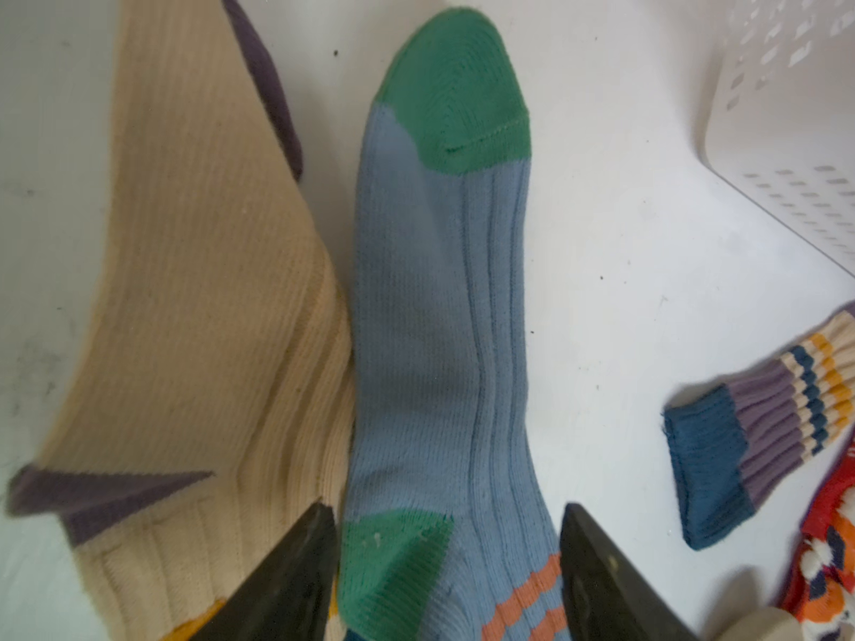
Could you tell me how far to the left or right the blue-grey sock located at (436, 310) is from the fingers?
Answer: 0.4 cm to the left
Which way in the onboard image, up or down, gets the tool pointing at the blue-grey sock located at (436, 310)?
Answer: up
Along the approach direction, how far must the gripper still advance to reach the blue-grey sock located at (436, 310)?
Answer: 6.4 cm
